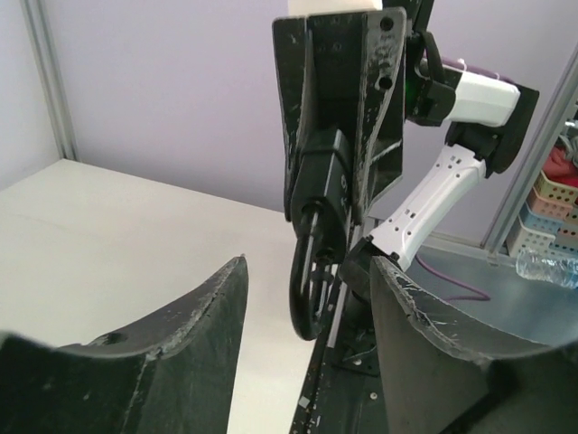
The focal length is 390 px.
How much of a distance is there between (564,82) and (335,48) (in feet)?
1.96

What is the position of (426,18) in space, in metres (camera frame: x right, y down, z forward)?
(0.114, -0.163, 0.311)

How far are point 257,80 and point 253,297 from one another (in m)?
0.43

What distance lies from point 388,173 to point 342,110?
4.9cm

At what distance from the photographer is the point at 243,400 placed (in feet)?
1.63

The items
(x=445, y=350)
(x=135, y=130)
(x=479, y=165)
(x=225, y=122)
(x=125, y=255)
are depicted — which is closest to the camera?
(x=445, y=350)

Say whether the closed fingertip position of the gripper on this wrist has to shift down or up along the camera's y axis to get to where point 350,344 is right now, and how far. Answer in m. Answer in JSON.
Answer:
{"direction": "down", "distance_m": 0.172}

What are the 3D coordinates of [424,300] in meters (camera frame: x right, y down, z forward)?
(0.034, 0.021, 0.096)

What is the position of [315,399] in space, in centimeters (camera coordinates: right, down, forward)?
(3.6, 24.0, 51.0)

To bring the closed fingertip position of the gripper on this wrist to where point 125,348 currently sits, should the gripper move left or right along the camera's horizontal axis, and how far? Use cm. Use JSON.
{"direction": "left", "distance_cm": 3.5}

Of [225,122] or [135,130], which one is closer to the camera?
[225,122]

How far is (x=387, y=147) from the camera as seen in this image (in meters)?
0.24

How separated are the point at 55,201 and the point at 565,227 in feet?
3.32

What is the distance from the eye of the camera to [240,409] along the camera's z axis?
48.8 centimetres

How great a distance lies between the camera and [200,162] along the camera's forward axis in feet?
3.00

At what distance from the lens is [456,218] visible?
0.81 meters

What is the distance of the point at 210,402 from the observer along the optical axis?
0.312ft

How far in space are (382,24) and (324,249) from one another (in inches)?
5.12

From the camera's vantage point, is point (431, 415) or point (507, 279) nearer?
point (431, 415)

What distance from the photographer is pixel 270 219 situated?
83.5 centimetres

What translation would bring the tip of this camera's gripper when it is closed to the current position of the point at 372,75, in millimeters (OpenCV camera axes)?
(38, -96, 62)

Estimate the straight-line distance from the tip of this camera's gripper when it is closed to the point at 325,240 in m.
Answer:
0.03

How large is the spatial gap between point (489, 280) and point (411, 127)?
0.34m

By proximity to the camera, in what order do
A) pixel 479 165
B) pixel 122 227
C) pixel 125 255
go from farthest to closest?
pixel 122 227
pixel 125 255
pixel 479 165

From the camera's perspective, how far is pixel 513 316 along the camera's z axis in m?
0.66

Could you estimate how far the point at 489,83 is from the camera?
43.0 centimetres

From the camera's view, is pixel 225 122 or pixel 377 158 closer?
pixel 377 158
